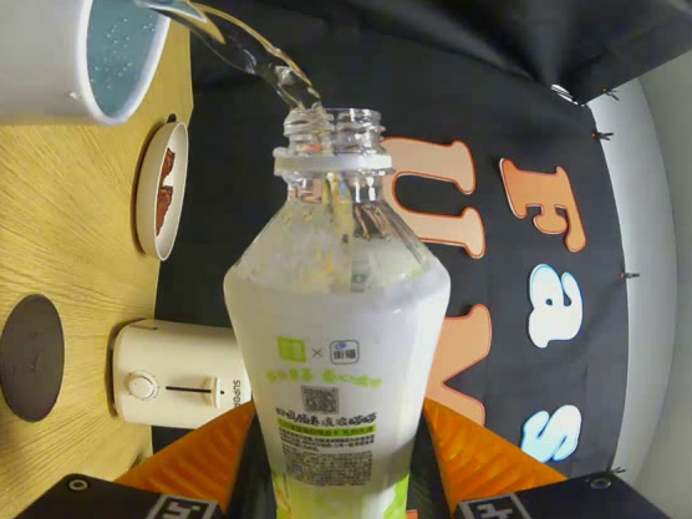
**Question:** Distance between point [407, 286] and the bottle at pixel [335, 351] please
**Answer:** 0.022m

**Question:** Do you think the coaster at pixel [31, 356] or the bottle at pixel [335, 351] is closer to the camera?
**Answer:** the bottle

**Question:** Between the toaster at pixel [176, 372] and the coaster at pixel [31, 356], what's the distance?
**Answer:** 0.162m

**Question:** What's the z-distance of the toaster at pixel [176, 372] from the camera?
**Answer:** 0.302m

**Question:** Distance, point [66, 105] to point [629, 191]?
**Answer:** 2.200m

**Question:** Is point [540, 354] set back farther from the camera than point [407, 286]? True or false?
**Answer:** true

